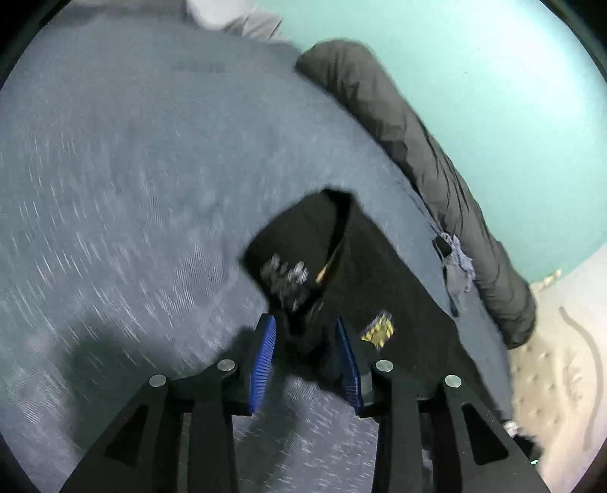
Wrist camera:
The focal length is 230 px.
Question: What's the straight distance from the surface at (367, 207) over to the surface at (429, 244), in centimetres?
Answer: 30.7 cm

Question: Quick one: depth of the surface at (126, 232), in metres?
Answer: 0.113 m

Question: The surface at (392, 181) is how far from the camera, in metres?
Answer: 0.597 m

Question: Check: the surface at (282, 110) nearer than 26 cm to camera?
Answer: no

